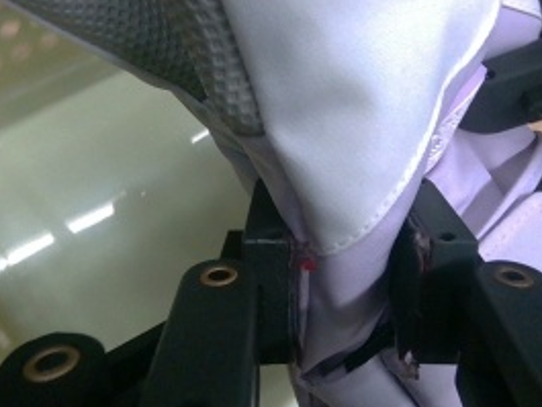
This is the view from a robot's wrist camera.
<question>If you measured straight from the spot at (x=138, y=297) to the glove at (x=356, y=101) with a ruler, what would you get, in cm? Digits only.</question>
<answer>18.3</answer>
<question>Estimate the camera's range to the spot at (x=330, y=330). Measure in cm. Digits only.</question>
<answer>8.8</answer>
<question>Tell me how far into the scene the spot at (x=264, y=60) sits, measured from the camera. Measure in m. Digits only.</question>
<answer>0.066</answer>
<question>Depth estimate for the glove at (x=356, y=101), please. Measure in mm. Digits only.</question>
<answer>68</answer>
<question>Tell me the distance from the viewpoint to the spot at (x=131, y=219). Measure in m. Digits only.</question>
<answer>0.234</answer>
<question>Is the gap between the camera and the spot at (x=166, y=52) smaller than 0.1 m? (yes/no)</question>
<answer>Yes</answer>
